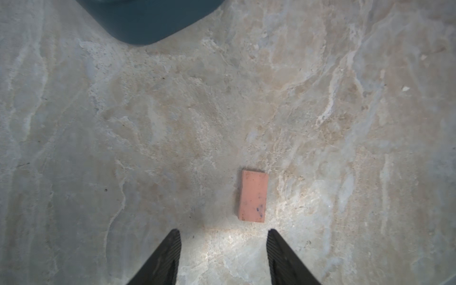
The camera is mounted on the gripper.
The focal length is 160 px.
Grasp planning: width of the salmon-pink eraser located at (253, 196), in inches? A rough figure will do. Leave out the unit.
1
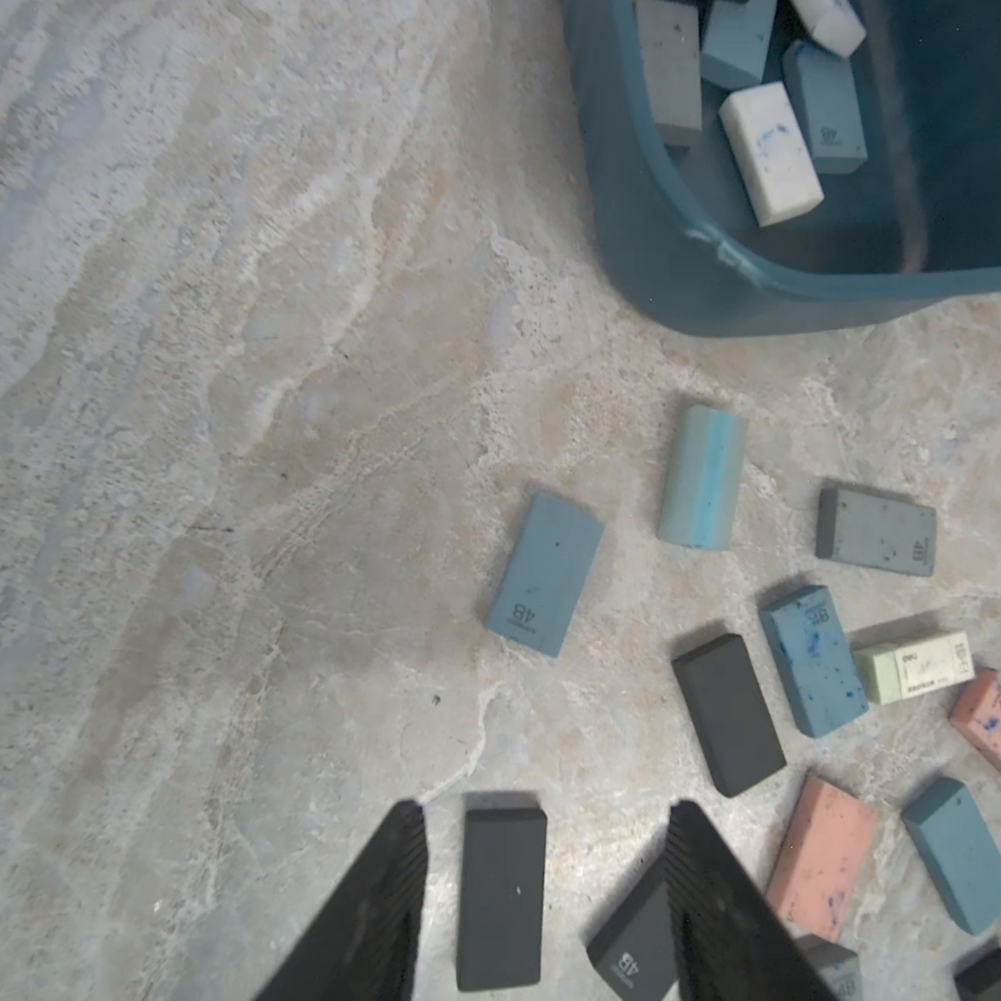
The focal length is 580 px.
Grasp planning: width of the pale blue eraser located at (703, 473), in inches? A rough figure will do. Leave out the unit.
1
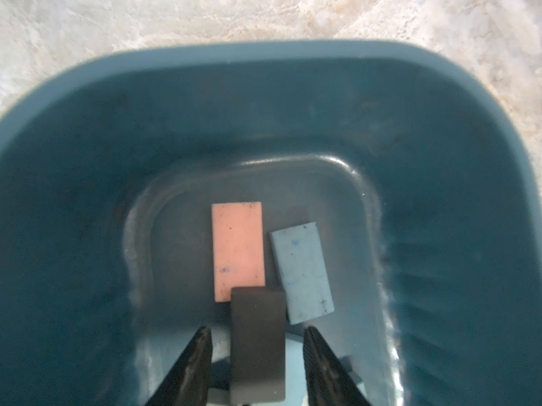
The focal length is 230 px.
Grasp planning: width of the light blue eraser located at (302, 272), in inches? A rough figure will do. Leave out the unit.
1
